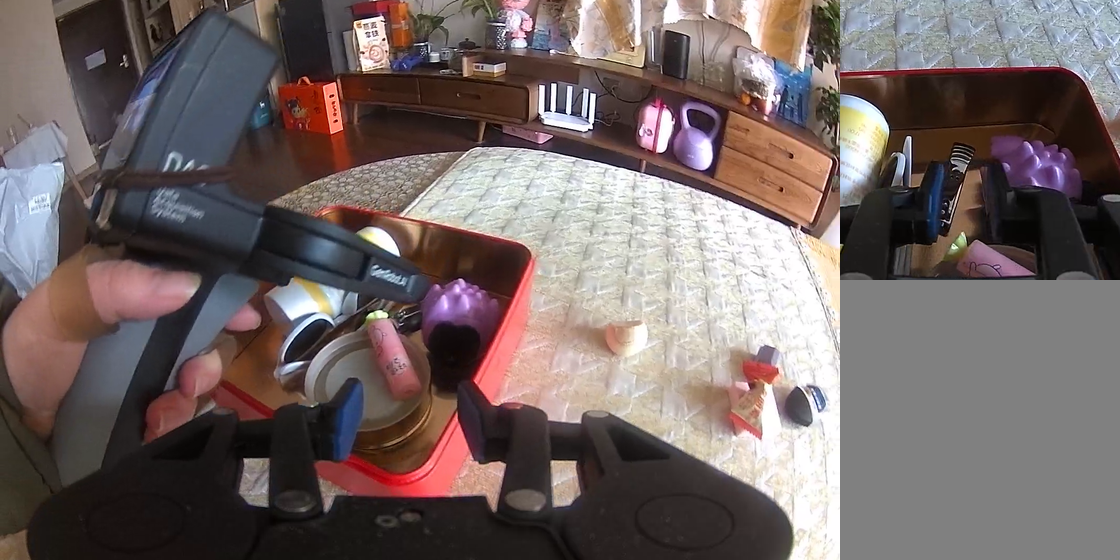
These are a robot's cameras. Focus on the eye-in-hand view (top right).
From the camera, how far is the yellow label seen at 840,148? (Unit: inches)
around 6.6 in
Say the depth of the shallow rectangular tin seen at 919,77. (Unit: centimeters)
around 19.2 cm
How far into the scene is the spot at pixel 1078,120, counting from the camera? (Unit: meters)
around 0.209 m
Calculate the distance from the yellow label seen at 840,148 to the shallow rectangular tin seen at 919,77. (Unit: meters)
around 0.055 m
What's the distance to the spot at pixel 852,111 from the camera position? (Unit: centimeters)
around 18.0 cm
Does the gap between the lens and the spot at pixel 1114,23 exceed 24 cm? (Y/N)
Y
